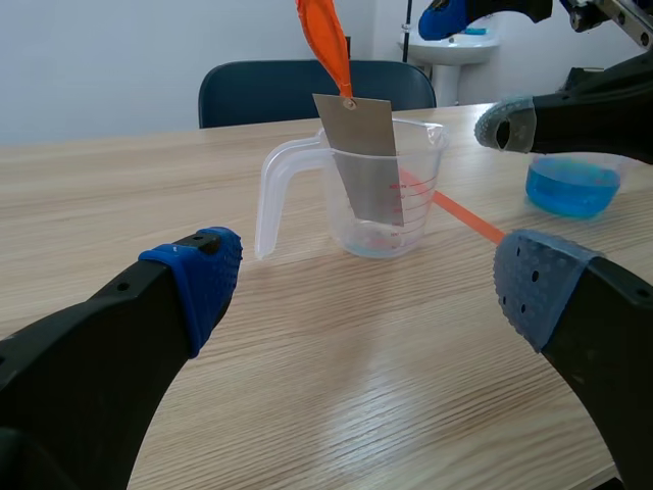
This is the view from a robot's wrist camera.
Question: Which is the closer of the two, the point at <437, 91> or the point at <618, 174>?
A) the point at <618, 174> B) the point at <437, 91>
Answer: A)

Question: In this picture, how far from the camera is the point at <24, 46>?
A) 103 cm B) 186 cm
Answer: A)

Question: Need to know if the point at <468, 400> is further from the camera than the point at <552, 65>.
A) No B) Yes
Answer: A)

